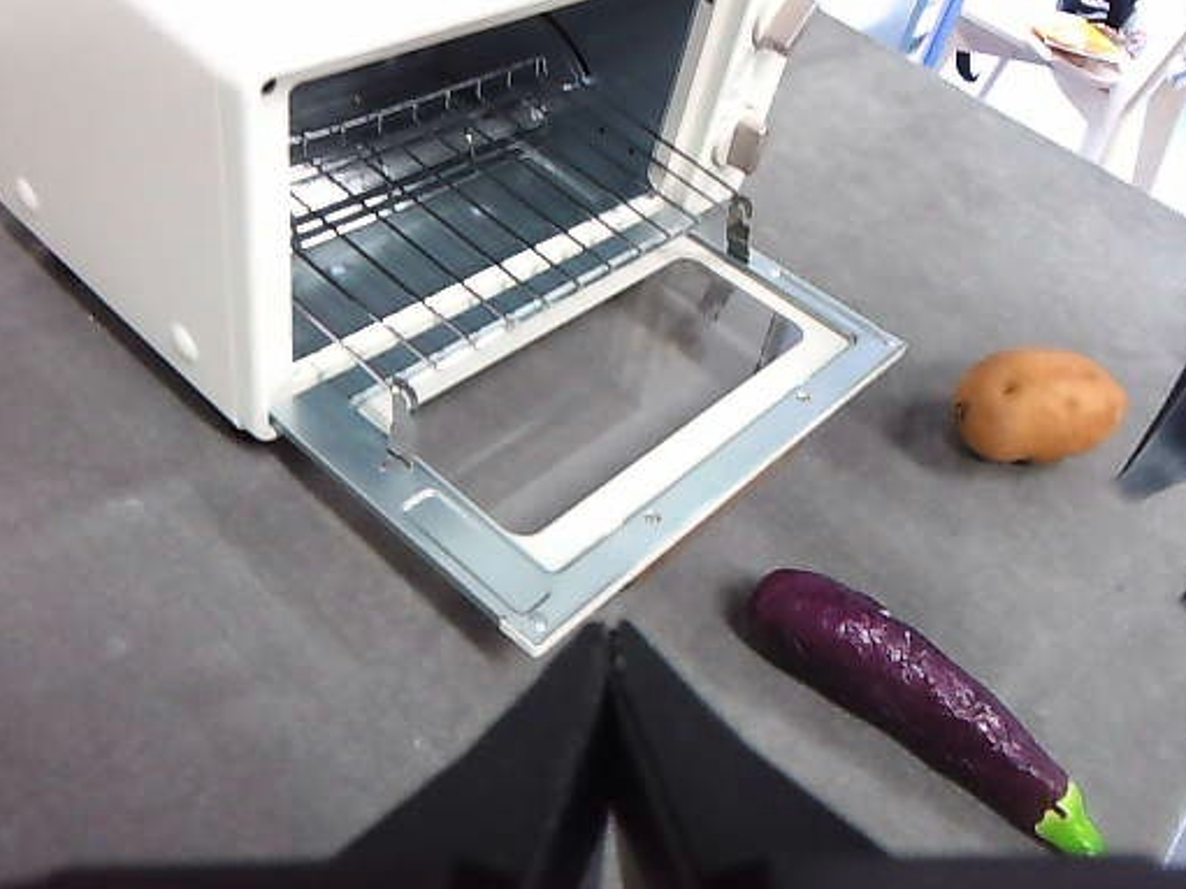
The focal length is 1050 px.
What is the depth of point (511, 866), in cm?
7.6
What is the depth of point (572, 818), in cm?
9.3
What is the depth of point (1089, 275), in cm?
74.4
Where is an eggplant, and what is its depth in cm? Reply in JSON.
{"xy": [813, 627], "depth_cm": 44.2}
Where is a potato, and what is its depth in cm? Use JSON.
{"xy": [1031, 402], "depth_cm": 55.3}
